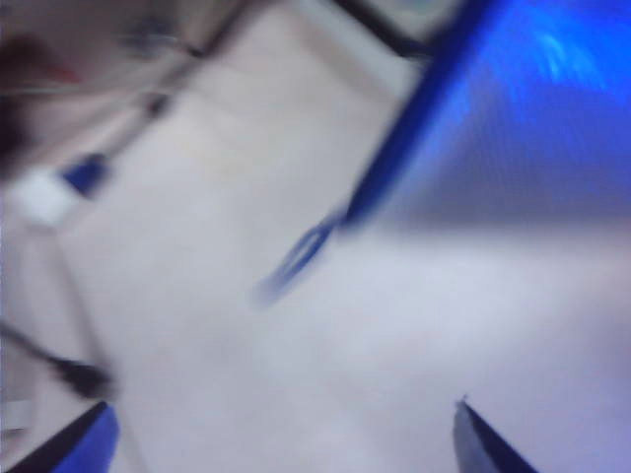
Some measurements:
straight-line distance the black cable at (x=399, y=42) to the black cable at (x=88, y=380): 0.339m
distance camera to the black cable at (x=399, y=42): 0.344m
